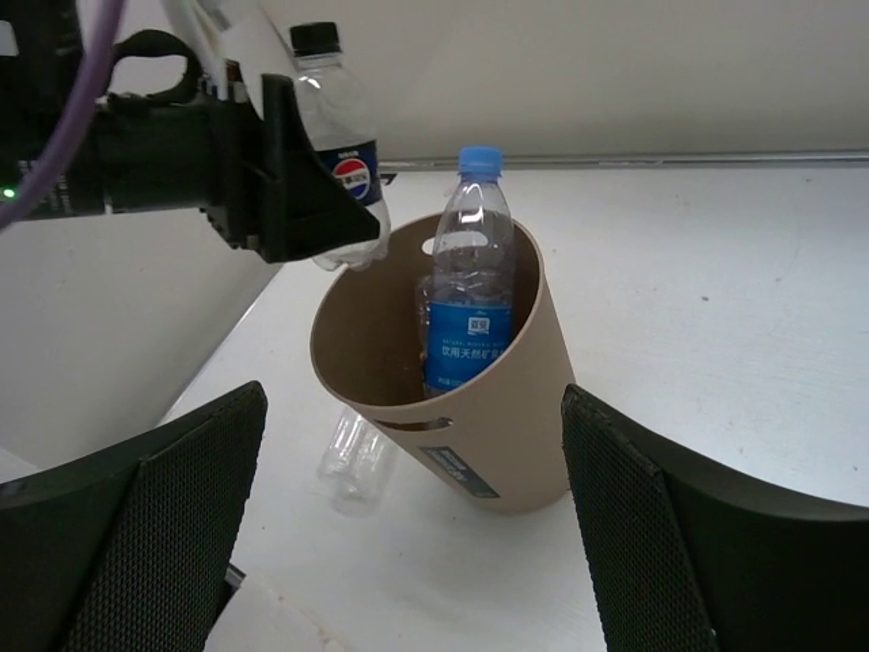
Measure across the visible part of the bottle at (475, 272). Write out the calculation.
Actual span: about 6.0 cm
Edges: (433, 270), (513, 274)
Span in the image = sqrt((513 - 433)^2 + (274 - 270)^2) = 80 px
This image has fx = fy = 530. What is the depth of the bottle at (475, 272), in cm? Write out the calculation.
Depth = focal length * actual span / span in the image = 530 * 6.0 / 80 = 39.8 cm
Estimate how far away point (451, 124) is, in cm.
92.1
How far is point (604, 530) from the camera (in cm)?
10.8
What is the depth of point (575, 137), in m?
0.82
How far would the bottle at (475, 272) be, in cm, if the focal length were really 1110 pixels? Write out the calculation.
Depth = focal length * actual span / span in the image = 1110 * 6.0 / 80 = 83.2 cm
